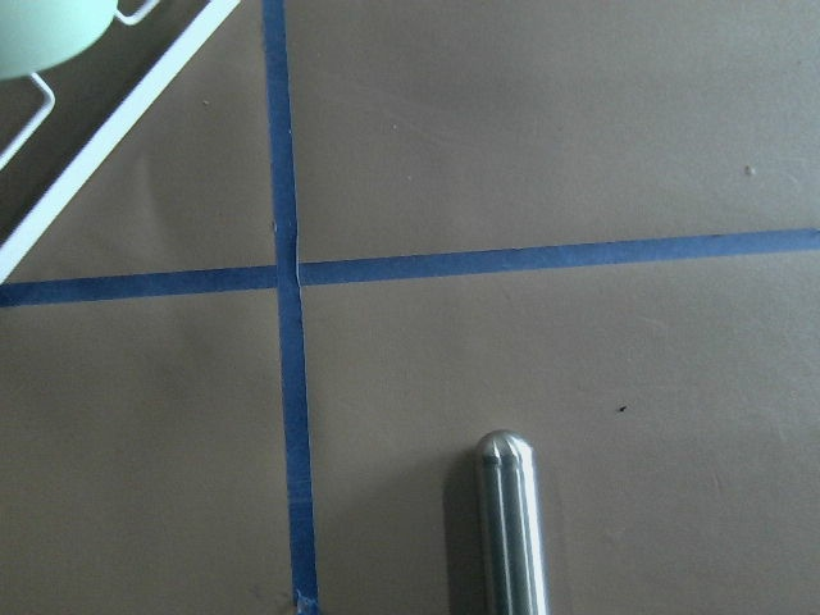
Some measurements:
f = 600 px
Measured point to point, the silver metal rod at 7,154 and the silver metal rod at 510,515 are 25.3 cm apart.
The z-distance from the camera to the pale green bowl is 16.4 cm.
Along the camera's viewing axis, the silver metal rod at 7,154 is 24.8 cm out.
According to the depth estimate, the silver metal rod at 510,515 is 22.8 cm from the camera.
